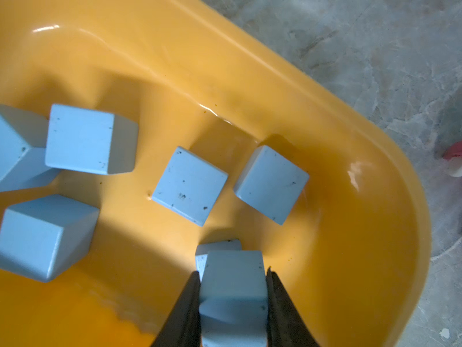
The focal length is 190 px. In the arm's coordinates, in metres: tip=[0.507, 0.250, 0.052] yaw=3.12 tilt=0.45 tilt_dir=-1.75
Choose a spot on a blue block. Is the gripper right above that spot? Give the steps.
Blue block: pixel (234, 288)
Where the gripper would land: (232, 282)
Offset right in the picture ~ 0.000 m
Offset up in the picture ~ 0.006 m, ignoring height (the point only appears below the landing spot because of the viewpoint)
Picture right, in the arm's axes = (cos(yaw), sin(yaw)) = (cos(3.12), sin(3.12)) = (-1.000, 0.022)
Picture up, in the arm's axes = (-sin(yaw), cos(yaw)) = (-0.022, -1.000)
Move = offset right * picture right + offset up * picture up = 0.000 * (-1.000, 0.022) + 0.006 * (-0.022, -1.000) = (0.000, -0.006) m
Target = tip + move = (0.507, 0.250) + (0.000, -0.006) = (0.507, 0.244) m
Length of the move = sqrt(0.000**2 + (-0.006)**2) = 0.006 m
Lined up (within 0.02 m)? 0.006 < 0.02, so yes
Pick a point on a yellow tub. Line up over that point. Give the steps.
Yellow tub: pixel (368, 134)
Where the gripper would land: (232, 282)
Offset right in the picture ~ 0.048 m
Offset up in the picture ~ 0.064 m
Picture right, in the arm's axes = (cos(yaw), sin(yaw)) = (cos(3.12), sin(3.12)) = (-1.000, 0.022)
Picture up, in the arm's axes = (-sin(yaw), cos(yaw)) = (-0.022, -1.000)
Move = offset right * picture right + offset up * picture up = 0.048 * (-1.000, 0.022) + 0.064 * (-0.022, -1.000) = (-0.049, -0.063) m
Target = tip + move = (0.507, 0.250) + (-0.049, -0.063) = (0.458, 0.187) m
Length of the move = sqrt((-0.049)**2 + (-0.063)**2) = 0.080 m
Lined up to begin with (within 0.02 m)? 0.080 >= 0.02, so no
